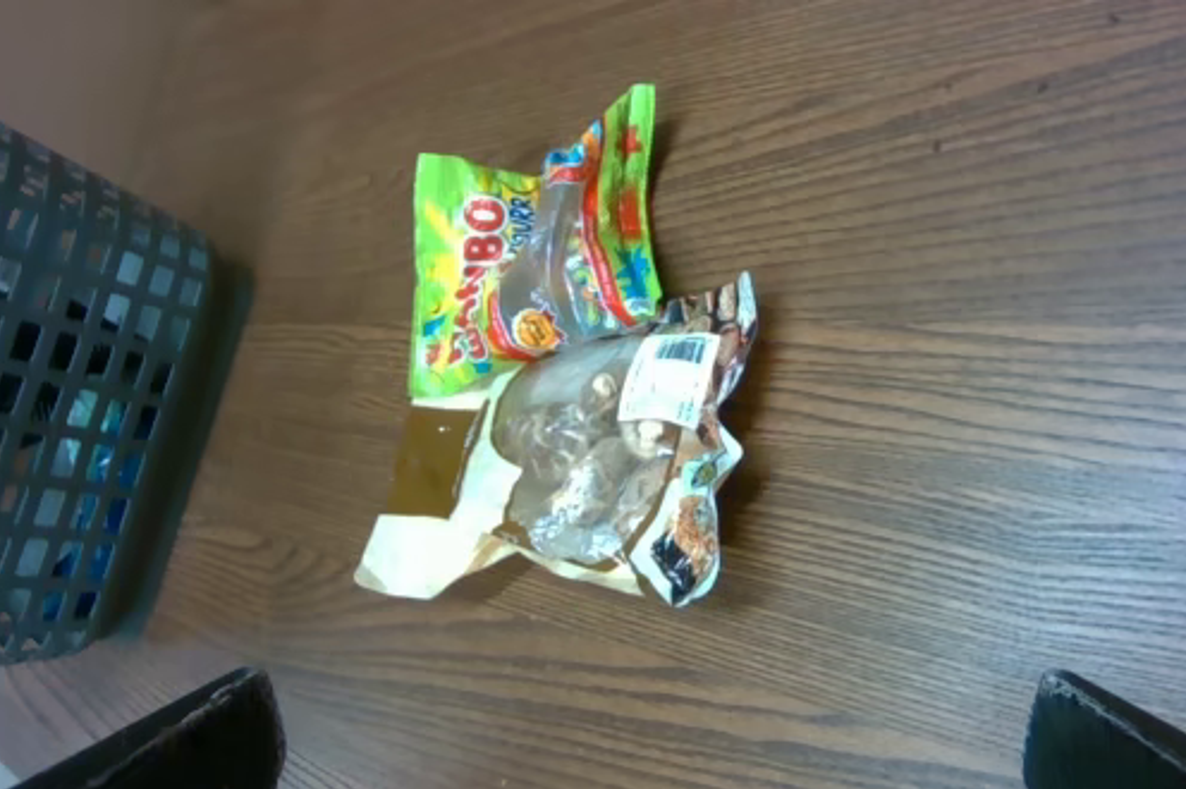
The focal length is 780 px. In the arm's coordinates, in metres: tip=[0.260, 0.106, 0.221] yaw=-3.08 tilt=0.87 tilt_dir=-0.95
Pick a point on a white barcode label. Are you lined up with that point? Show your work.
White barcode label: at (668, 381)
Spot straight below the gripper: (980, 668)
Error right in the image ≈ -0.116 m
Error up in the image ≈ 0.123 m
Image right, in the arm's axes = (cos(yaw), sin(yaw)) = (cos(-3.08), sin(-3.08)) = (-0.998, -0.062)
Image up, in the arm's axes = (-sin(yaw), cos(yaw)) = (0.062, -0.998)
Move = error right × image right + error up × image up = -0.116 × (-0.998, -0.062) + 0.123 × (0.062, -0.998) = (0.123, -0.116) m
Target = tip + move = (0.260, 0.106) + (0.123, -0.116) = (0.383, -0.010) m
Length of the move = √(0.123² + (-0.116)²) = 0.169 m
Lined up (within 0.02 m)? 0.169 ≥ 0.02, so no
